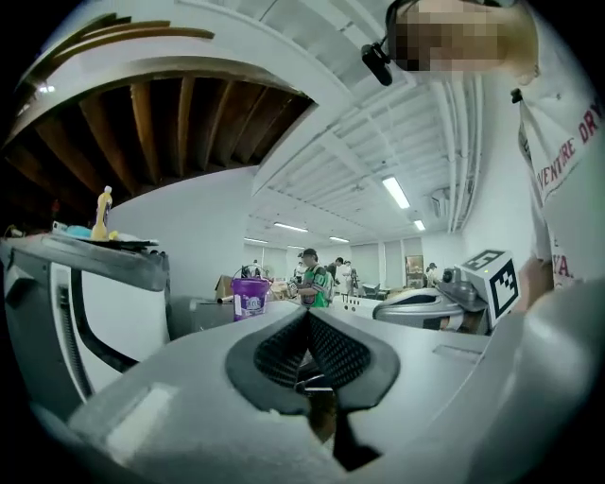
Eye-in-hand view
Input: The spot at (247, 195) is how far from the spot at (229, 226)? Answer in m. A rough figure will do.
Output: about 0.5 m
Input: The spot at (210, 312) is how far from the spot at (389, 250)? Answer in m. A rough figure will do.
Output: about 5.6 m
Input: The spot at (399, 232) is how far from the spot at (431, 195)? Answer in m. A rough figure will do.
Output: about 2.3 m
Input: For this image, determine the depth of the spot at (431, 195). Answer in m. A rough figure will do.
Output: about 2.4 m
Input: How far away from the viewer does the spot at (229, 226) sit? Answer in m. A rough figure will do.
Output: about 1.7 m
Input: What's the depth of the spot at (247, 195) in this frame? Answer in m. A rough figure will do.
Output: about 1.9 m
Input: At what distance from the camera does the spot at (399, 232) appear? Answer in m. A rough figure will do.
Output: about 4.5 m
